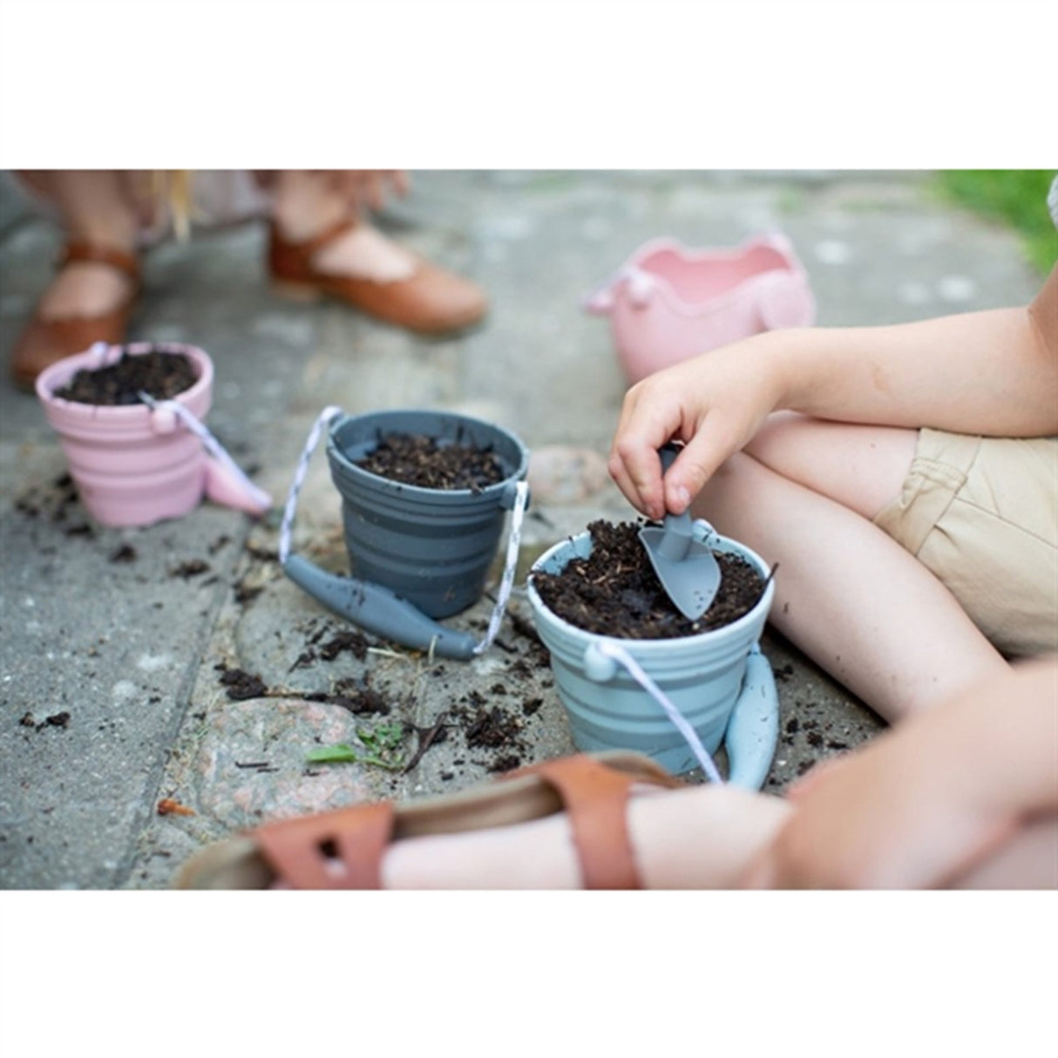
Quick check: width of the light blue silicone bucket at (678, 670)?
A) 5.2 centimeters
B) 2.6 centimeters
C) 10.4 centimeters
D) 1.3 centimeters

C

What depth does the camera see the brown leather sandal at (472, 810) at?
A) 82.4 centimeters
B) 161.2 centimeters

A

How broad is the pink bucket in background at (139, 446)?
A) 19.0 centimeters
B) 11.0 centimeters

B

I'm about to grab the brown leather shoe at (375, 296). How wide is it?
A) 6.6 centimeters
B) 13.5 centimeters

A

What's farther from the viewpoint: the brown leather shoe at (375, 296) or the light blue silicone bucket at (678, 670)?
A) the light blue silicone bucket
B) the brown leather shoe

B

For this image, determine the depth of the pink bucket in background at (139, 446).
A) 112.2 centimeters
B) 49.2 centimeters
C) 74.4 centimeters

A

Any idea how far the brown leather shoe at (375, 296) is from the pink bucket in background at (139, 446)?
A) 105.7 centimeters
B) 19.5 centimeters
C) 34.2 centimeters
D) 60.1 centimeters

C

